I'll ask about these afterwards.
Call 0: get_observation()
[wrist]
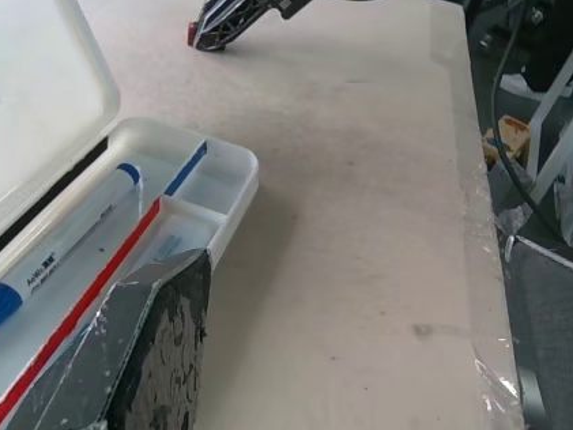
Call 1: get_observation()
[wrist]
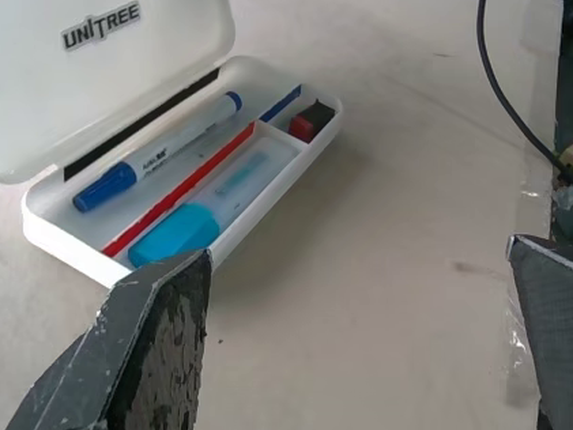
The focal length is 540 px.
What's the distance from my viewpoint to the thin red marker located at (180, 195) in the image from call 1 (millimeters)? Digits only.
265

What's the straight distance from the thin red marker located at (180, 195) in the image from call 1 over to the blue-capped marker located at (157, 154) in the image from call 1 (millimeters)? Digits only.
34

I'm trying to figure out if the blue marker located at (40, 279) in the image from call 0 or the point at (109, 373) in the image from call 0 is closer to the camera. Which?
point at (109, 373) in the image from call 0

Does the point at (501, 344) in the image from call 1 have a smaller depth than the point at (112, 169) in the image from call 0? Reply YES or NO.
YES

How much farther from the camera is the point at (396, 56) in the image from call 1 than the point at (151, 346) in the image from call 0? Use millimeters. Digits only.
377

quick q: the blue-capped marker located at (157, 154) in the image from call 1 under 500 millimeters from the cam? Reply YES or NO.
YES

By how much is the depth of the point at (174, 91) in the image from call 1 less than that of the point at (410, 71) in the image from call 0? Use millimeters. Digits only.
160

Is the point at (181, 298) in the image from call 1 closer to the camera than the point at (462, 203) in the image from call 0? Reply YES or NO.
YES

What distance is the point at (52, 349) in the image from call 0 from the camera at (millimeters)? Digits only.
199

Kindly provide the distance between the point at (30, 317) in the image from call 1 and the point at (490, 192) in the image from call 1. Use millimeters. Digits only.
269

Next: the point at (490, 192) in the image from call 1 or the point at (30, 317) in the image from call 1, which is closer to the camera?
point at (30, 317) in the image from call 1

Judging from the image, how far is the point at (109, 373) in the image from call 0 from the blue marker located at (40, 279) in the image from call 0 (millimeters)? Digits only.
185

